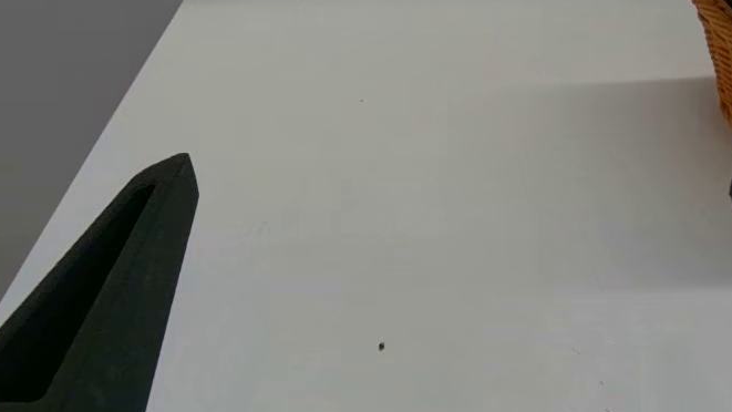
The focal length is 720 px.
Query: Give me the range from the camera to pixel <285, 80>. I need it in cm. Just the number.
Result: 56.7
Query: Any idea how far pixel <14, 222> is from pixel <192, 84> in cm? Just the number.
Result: 46.4
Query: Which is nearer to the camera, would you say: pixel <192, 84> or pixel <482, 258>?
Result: pixel <482, 258>
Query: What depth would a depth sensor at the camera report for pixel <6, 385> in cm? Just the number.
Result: 8.0
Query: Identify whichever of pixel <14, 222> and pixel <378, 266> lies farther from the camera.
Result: pixel <14, 222>
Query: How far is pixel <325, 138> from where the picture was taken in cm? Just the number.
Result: 50.4
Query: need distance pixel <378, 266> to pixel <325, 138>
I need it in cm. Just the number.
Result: 13.0
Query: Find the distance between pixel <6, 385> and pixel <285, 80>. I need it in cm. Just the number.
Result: 50.2
